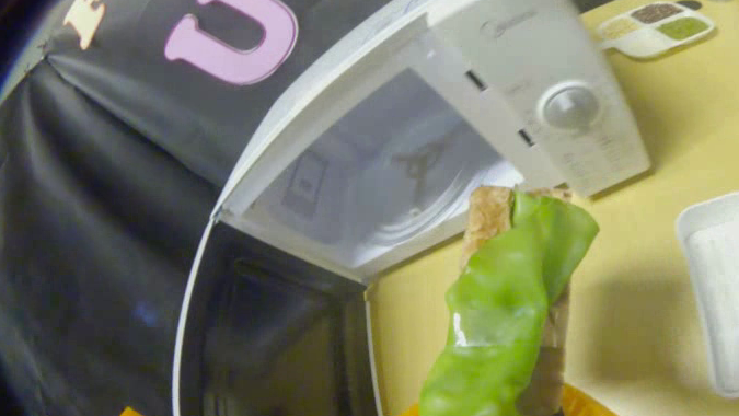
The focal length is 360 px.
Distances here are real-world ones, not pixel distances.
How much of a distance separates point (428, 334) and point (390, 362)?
3.05 inches

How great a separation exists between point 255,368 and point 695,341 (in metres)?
0.414

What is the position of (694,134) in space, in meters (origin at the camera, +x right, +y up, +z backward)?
(0.305, 0.097, -0.227)

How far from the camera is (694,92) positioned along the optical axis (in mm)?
240

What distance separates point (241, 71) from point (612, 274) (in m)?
0.765

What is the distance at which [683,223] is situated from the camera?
184 millimetres

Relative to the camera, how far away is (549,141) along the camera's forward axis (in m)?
0.243

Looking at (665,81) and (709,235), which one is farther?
(665,81)

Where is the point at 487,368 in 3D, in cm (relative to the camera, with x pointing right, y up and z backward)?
(3.0, -5.0, -8.4)

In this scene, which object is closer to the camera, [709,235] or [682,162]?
[709,235]

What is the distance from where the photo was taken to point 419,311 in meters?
0.412

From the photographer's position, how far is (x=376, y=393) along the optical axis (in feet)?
1.275

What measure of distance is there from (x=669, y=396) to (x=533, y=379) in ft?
0.618

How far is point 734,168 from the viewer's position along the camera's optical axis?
181mm

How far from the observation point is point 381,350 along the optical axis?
0.433 m

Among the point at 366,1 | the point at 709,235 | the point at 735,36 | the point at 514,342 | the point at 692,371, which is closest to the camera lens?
the point at 514,342

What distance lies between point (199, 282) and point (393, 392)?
0.272 m

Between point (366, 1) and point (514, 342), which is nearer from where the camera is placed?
point (514, 342)

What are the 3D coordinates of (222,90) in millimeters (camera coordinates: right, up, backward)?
(-357, 294, -700)

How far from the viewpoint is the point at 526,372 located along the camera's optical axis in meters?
0.081

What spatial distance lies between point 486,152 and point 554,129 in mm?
161

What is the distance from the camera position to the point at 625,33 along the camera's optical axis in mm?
347

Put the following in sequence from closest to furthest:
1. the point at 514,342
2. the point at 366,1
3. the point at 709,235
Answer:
the point at 514,342 → the point at 709,235 → the point at 366,1
